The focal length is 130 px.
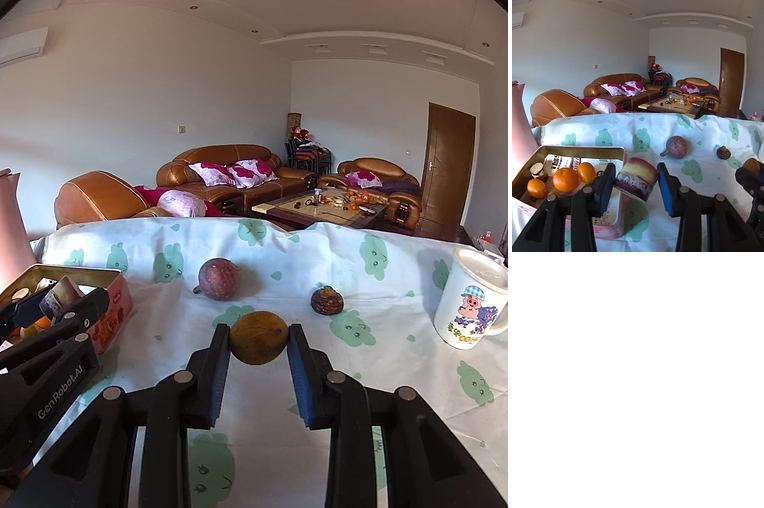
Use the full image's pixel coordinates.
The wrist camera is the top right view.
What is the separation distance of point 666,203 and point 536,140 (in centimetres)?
41.3

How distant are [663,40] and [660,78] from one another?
1655mm

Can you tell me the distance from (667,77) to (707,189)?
13.699ft

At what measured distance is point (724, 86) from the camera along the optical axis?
330.8 centimetres

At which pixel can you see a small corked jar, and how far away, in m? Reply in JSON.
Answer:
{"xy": [536, 172], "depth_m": 0.163}

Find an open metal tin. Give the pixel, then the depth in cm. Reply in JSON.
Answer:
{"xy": [582, 151], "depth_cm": 22.9}

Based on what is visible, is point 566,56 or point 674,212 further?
point 566,56

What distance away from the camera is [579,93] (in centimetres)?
235.6

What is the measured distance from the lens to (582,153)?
0.233 metres

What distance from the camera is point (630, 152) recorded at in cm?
27.1

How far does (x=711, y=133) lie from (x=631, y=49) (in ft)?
12.731

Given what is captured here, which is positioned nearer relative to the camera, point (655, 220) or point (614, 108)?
point (655, 220)

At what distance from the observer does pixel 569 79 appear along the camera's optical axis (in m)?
2.064

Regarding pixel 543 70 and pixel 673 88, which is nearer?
pixel 543 70

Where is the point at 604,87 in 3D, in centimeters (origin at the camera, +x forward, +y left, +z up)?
(235.6, 67.3, 77.1)

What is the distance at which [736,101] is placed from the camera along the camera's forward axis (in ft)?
10.555

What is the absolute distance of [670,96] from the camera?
74.73 inches

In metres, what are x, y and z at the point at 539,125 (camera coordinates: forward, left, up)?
(1.314, 1.359, 0.032)

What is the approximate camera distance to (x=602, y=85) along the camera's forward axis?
2.377 meters
